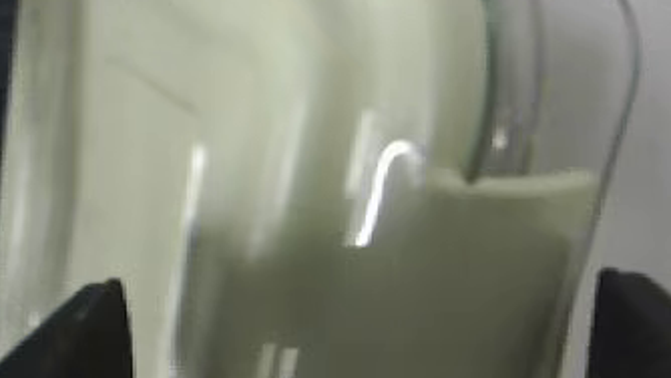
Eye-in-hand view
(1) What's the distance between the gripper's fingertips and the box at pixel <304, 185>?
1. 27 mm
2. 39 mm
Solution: 1
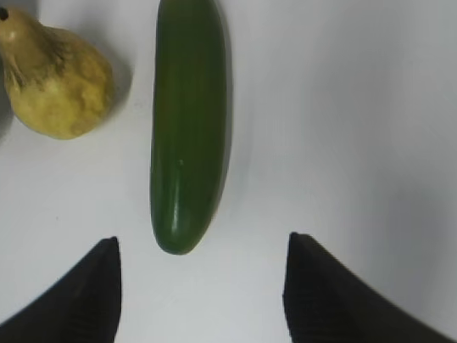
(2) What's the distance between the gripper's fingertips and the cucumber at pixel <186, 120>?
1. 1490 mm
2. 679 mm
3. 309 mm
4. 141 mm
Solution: 4
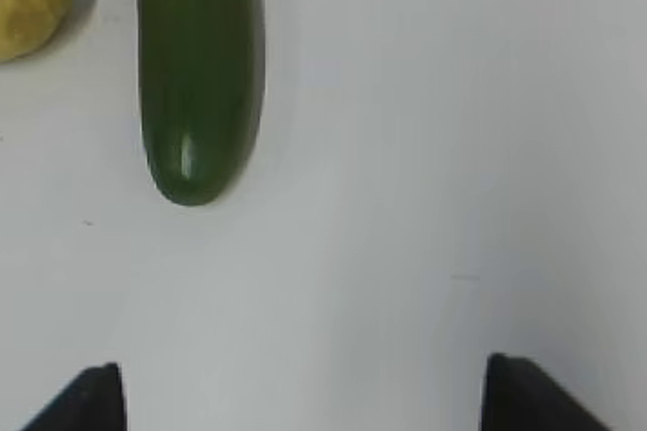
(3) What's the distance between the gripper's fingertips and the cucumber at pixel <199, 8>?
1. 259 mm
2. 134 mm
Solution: 1
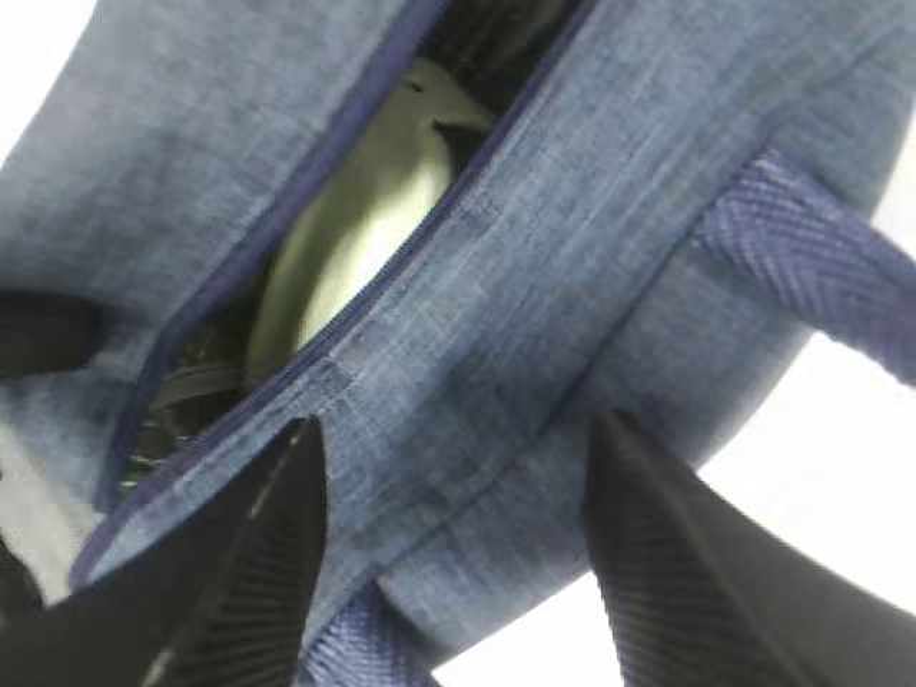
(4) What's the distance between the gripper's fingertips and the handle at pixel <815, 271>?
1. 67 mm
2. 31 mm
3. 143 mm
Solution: 1
